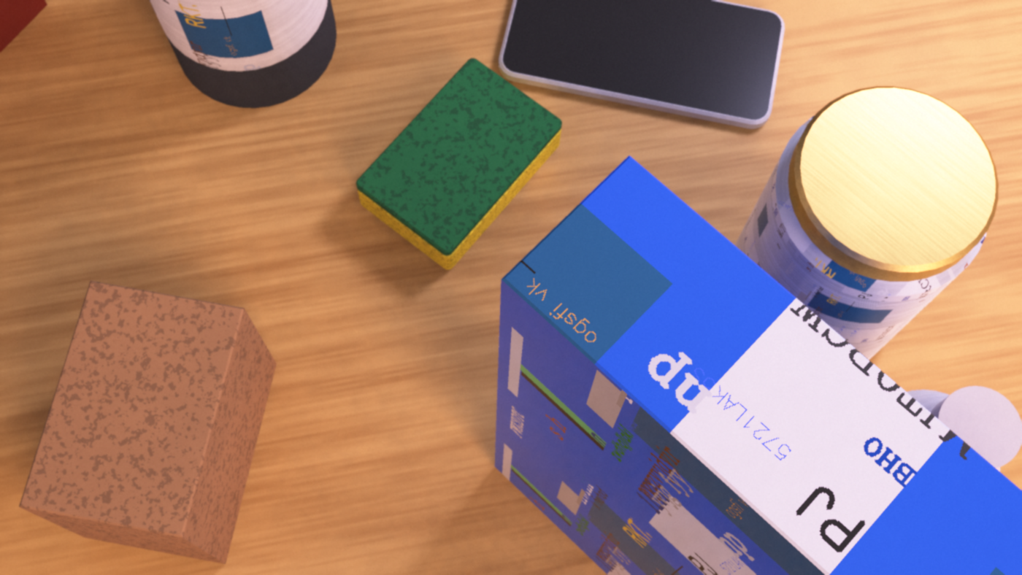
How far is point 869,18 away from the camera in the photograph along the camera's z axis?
2.252 ft

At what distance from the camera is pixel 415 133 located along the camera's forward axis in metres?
0.627

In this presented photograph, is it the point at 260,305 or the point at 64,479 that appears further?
the point at 260,305

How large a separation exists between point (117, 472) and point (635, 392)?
10.35 inches

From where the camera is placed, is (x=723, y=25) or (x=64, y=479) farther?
(x=723, y=25)

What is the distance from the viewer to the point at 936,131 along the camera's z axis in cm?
49.7

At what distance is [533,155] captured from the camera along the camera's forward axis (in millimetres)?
625

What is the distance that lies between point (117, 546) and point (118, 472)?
93 millimetres

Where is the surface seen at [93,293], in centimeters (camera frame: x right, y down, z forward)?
(-18.0, 0.3, 53.0)

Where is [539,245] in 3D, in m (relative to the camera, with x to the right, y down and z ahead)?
(0.008, -0.012, 0.349)

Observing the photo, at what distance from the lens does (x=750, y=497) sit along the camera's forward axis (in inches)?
12.84

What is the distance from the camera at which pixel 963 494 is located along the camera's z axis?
0.328 meters

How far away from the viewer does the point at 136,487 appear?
0.503 meters

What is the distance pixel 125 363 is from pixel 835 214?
11.76 inches

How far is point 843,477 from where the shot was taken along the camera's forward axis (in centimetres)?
32.8

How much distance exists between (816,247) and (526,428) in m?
0.138
